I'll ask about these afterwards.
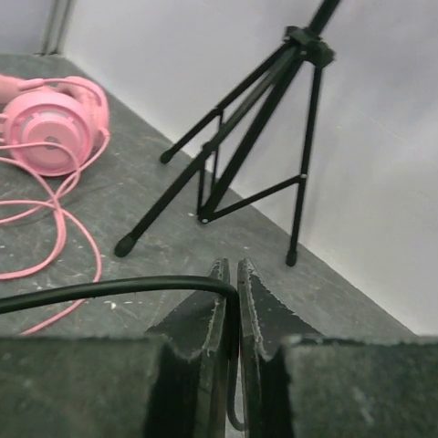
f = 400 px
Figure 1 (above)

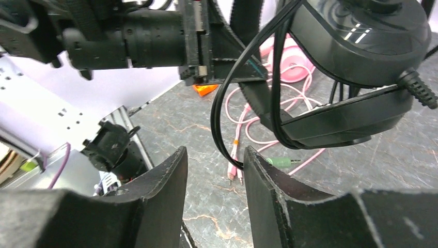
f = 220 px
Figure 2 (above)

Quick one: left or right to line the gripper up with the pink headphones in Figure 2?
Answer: Right.
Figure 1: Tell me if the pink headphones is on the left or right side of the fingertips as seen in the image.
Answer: Left.
